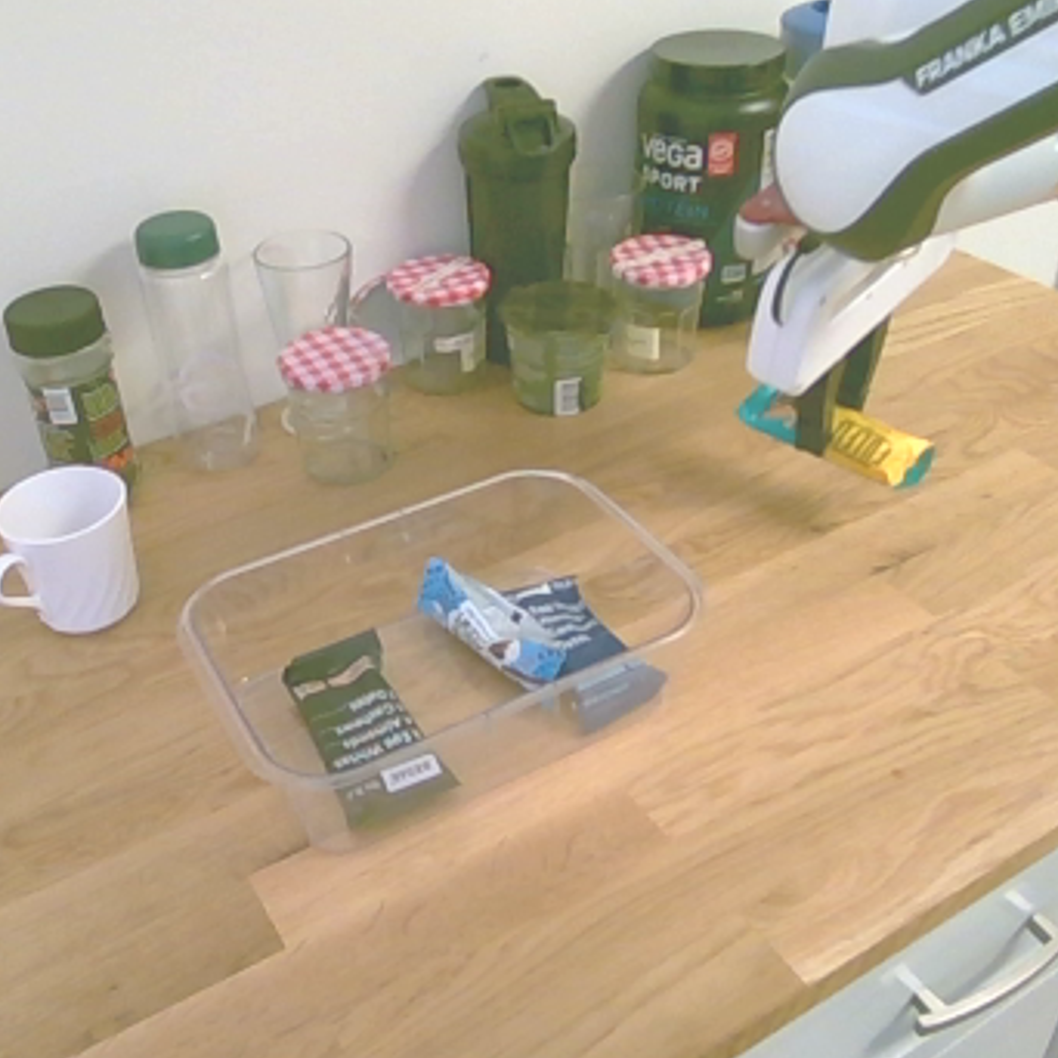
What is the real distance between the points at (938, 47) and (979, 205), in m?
0.094
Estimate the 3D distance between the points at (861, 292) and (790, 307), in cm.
7.0
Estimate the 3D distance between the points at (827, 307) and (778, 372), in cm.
4.5
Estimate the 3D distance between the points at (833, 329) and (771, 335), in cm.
4.4
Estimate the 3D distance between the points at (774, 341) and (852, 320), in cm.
6.4
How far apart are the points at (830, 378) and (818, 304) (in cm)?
9.9
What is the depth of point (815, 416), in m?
0.802
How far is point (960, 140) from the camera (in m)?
0.493
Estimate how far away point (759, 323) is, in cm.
70.1
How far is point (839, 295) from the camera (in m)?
0.704
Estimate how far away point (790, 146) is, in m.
0.567
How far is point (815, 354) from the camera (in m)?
0.709
